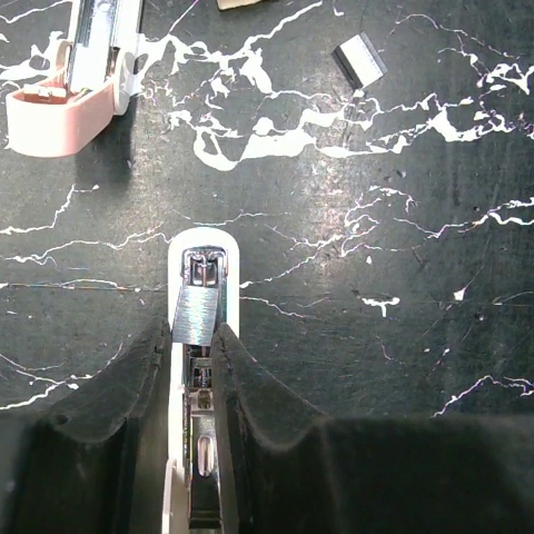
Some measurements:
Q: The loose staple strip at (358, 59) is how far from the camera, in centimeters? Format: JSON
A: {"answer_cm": 20.4}
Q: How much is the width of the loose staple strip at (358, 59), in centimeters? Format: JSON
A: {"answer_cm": 1.7}
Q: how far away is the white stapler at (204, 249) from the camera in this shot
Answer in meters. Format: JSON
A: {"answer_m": 0.198}
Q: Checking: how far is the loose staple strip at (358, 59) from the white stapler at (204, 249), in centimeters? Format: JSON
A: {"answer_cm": 10.5}
